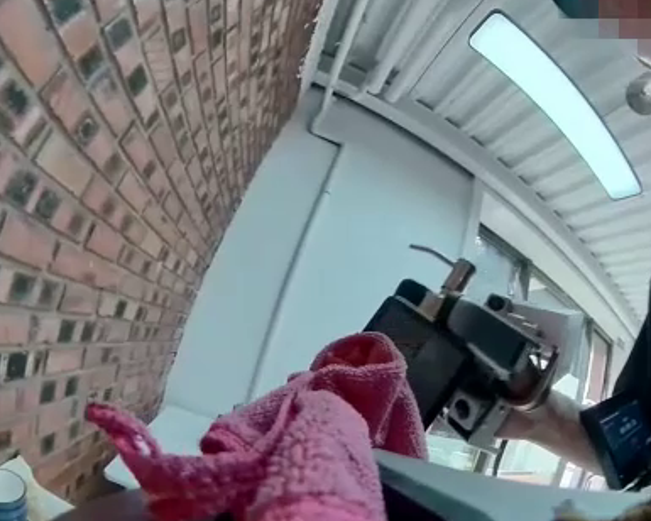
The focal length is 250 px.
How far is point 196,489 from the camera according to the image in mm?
70

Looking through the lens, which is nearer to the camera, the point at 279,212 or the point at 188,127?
the point at 188,127

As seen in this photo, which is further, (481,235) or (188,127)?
(481,235)

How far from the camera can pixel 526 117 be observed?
4.398 ft

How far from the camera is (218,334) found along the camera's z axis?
1.105 meters

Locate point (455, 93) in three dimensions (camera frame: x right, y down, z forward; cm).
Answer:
(81.0, -113.6, 147.4)

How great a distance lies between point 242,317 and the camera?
1.150 meters

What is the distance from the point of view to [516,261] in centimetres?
210.8

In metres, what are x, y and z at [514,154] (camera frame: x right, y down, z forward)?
(1.374, -0.862, 1.619)

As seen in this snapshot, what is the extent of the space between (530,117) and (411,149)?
32.71 inches

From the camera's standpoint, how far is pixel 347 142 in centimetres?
154.1

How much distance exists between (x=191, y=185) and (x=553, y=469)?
378.7cm

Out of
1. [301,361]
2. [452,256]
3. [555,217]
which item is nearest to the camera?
[301,361]

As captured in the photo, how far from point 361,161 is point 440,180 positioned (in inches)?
22.90

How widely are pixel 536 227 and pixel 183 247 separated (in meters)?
2.484

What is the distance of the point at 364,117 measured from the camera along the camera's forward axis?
166.8 cm

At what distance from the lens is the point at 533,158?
61.01 inches

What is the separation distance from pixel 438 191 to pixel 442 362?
1742 millimetres

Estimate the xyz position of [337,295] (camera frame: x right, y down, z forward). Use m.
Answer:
(0.059, 0.172, 1.273)

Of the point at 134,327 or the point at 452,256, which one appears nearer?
the point at 134,327

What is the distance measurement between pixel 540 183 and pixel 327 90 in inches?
68.49

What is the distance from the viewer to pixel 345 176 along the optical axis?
1485mm

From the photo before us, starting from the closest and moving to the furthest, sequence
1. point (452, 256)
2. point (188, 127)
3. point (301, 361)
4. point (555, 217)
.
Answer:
point (188, 127) < point (301, 361) < point (452, 256) < point (555, 217)
